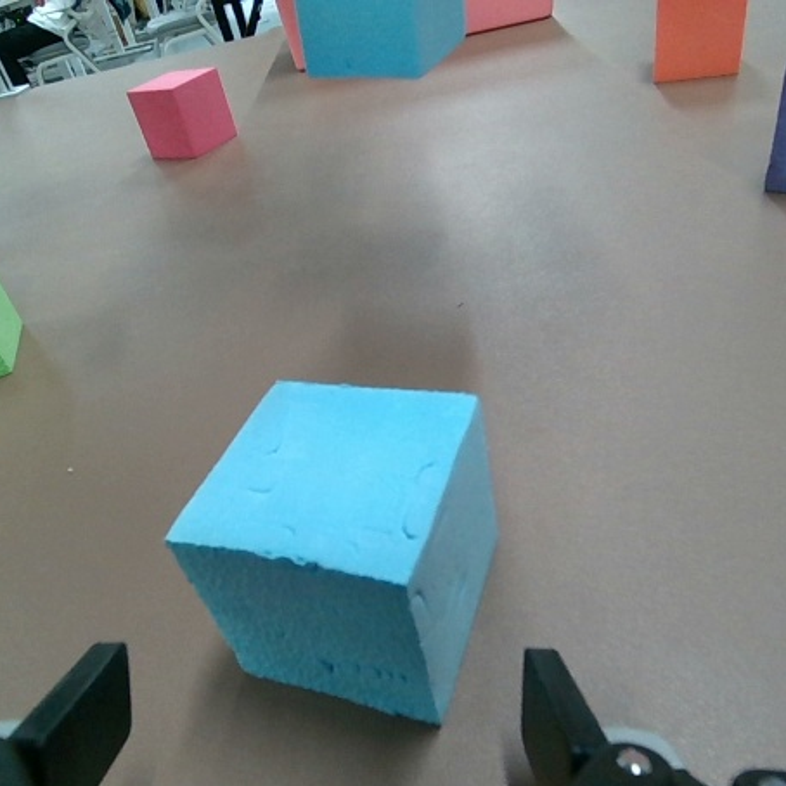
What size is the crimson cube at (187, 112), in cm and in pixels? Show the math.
Real size ≈ 8.0 cm
Opposite edges: (143, 130), (225, 97)
Size in the image = √((225 − 143)² + (130 − 97)²) = 88 px
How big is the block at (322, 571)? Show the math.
Real size ≈ 8.2 cm
Opposite edges: (291, 685), (374, 390)
Size in the image = √((374 − 291)² + (685 − 390)²) = 306 px
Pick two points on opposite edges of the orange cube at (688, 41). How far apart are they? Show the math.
Real size ≈ 5.9 cm
Opposite edges: (657, 41), (741, 41)
Size in the image = 741 − 657 = 84 px
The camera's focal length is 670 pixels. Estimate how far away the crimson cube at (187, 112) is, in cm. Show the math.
Distance = focal length × real size / size in the image = 670 × 8.0 / 88 = 60.9 cm
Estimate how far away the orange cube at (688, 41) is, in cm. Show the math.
Distance = focal length × real size / size in the image = 670 × 5.9 / 84 = 47.1 cm
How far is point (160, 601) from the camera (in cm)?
21.5
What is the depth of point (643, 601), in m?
0.18
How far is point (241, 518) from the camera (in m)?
0.15
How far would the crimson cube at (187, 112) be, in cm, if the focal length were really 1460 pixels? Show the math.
Distance = focal length × real size / size in the image = 1460 × 8.0 / 88 = 132.7 cm
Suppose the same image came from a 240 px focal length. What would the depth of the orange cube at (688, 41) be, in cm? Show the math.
Distance = focal length × real size / size in the image = 240 × 5.9 / 84 = 16.9 cm
